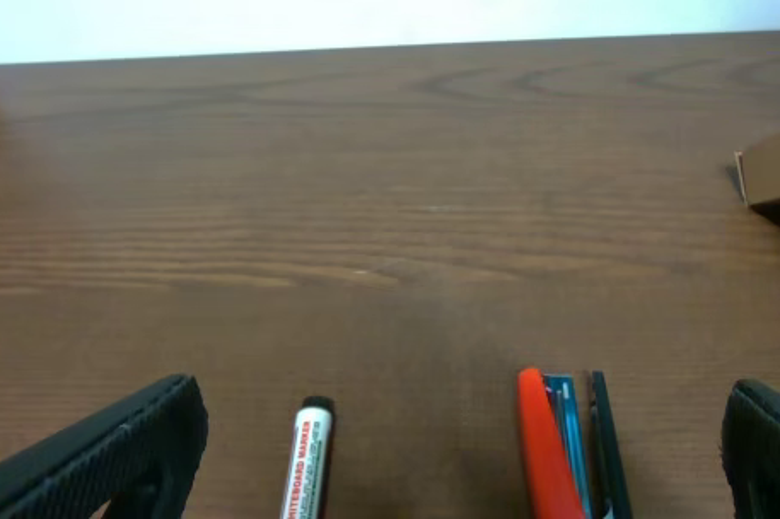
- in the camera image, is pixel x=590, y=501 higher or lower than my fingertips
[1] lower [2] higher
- 1
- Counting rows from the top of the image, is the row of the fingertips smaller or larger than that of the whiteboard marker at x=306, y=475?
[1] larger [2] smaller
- 2
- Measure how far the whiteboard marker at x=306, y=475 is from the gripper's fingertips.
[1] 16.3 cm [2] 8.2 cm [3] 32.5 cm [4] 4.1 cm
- 1
